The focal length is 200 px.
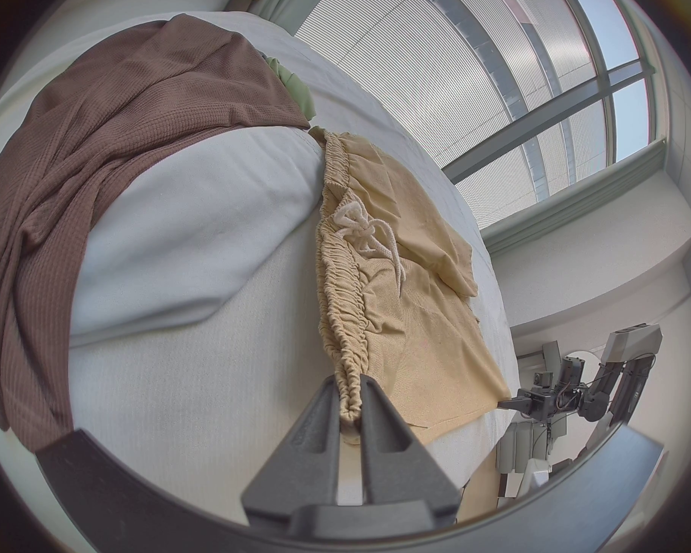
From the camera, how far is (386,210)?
0.218m

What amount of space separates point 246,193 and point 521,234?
2.233 m

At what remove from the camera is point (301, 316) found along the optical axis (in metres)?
0.153

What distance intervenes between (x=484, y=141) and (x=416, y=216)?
1.435 m

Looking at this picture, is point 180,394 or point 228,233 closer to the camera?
point 180,394

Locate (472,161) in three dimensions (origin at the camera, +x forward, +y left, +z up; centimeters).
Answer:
(112.2, -90.2, 82.0)

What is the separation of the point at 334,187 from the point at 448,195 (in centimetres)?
90.2

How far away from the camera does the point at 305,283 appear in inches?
6.61

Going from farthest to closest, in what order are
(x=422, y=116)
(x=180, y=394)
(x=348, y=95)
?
(x=422, y=116), (x=348, y=95), (x=180, y=394)

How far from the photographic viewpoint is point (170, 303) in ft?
0.277

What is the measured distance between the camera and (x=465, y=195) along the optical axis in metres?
1.368

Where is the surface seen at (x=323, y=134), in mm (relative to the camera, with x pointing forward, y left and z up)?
(206, 27, 172)

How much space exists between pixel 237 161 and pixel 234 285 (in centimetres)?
8.5

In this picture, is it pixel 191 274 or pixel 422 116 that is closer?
pixel 191 274

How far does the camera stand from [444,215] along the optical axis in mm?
572

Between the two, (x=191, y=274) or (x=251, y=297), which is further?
(x=251, y=297)

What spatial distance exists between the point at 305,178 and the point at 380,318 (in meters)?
0.145

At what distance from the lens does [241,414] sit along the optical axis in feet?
0.320

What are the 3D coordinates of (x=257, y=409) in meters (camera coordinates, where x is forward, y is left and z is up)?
(0.105, 0.057, -0.086)

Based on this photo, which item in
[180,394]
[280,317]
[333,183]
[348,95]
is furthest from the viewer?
[348,95]

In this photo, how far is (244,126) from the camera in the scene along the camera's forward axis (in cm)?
12.9

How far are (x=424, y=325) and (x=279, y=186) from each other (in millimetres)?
213

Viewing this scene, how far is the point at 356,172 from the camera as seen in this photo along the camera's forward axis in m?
0.192
